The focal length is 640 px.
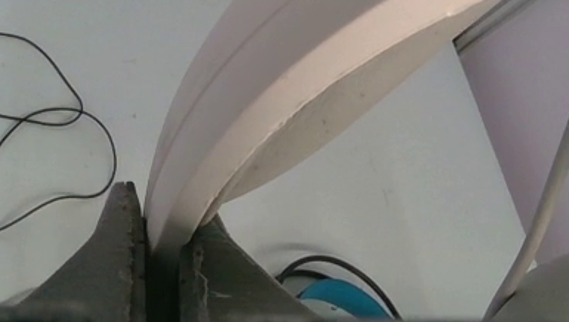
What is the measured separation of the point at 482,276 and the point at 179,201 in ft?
2.678

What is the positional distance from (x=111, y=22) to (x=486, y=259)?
22.22 inches

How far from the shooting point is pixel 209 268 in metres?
0.096

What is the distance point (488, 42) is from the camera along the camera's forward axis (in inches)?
42.69

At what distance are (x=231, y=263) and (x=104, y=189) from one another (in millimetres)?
533

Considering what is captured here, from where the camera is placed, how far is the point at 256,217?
0.698 m

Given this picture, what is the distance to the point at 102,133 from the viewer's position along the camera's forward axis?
63.1 cm

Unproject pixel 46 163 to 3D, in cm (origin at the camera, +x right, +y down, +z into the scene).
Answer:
(-22.7, 0.3, 58.1)

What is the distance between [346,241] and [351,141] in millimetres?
142

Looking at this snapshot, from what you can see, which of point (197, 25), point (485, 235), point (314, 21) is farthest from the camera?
point (485, 235)

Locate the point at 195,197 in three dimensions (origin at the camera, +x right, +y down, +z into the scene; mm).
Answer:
(-14, 6, 100)

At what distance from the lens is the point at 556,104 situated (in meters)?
0.984

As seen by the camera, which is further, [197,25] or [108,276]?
[197,25]

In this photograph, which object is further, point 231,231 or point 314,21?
point 231,231

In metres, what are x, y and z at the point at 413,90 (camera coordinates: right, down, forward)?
(0.182, -0.103, 0.964)

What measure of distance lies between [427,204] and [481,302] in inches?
5.19

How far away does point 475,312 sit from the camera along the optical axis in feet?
2.704

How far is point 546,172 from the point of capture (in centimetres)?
98.3

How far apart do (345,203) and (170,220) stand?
687 mm

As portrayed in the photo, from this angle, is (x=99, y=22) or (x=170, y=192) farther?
(x=99, y=22)

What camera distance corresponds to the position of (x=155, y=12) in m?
0.746

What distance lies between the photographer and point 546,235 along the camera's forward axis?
3.190ft

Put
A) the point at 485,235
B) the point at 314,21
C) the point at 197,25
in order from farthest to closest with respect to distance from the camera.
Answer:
the point at 485,235 > the point at 197,25 > the point at 314,21
